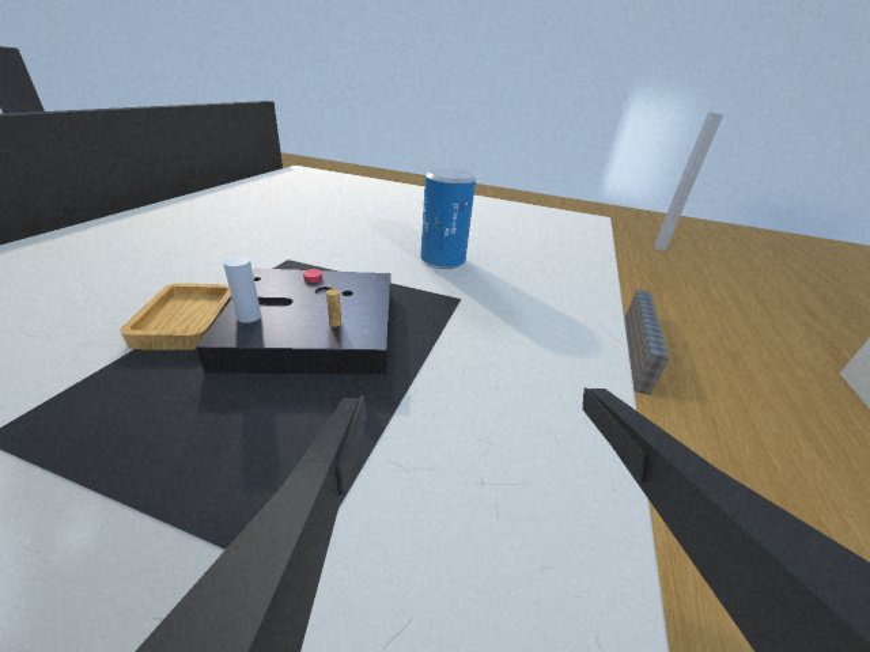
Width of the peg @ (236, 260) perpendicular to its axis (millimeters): 21
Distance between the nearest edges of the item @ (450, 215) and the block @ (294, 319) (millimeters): 96
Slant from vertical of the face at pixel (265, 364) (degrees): 0
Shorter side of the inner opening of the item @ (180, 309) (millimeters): 58
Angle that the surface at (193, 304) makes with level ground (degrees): 0
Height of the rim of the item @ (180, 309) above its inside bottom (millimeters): 9
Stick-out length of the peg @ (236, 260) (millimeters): 56
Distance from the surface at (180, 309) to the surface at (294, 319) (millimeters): 136
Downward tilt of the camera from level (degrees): 33
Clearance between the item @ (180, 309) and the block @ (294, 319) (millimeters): 11
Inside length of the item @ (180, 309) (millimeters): 83
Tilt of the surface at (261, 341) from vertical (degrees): 88
